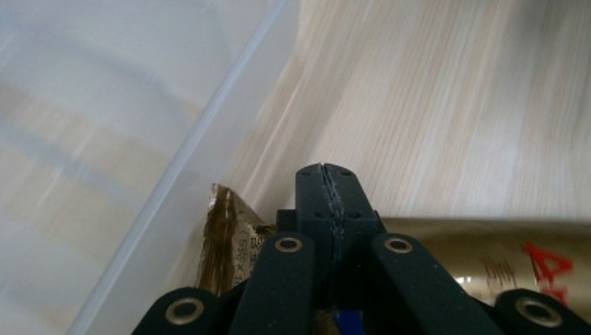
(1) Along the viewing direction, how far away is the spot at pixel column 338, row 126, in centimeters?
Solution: 14.5 centimeters
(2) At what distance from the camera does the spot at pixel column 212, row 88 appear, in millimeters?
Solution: 152 millimeters
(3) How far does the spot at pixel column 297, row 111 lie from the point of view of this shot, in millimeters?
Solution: 148 millimeters
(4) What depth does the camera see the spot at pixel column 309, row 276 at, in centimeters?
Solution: 6.0 centimeters
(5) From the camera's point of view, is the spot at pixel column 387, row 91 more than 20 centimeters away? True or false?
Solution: False
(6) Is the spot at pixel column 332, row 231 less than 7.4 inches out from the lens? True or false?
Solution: True
